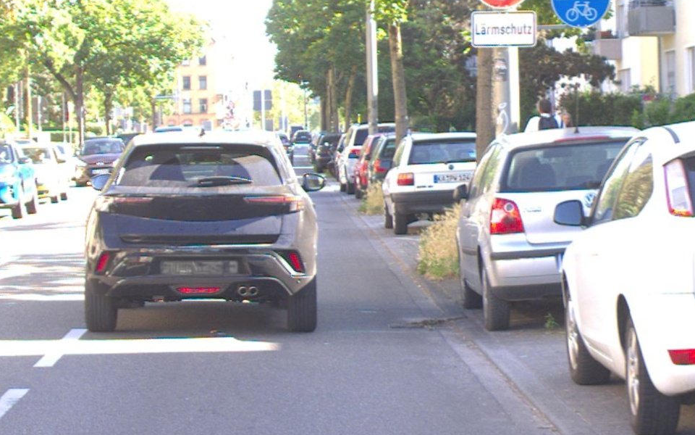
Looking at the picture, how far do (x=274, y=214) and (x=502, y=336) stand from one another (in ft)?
6.18

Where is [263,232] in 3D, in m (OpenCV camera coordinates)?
(-0.61, 0.11, 17.99)

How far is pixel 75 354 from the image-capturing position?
17.0 metres

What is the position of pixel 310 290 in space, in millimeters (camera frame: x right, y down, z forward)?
(-264, 521, 17986)

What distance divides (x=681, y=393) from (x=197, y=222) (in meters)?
7.15

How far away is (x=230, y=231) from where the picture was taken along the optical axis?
1788 centimetres

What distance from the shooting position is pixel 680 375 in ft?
37.1

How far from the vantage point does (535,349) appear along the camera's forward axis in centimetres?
1692

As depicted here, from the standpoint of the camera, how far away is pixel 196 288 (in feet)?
59.1

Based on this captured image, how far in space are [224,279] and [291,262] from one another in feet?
1.64

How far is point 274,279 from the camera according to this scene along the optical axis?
58.8ft

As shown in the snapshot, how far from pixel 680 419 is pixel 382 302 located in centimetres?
1015

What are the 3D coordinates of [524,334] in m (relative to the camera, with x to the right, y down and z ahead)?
(1.30, 0.85, 18.23)

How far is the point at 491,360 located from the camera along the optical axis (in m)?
16.4

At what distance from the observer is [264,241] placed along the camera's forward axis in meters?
18.2

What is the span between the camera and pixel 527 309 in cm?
1836
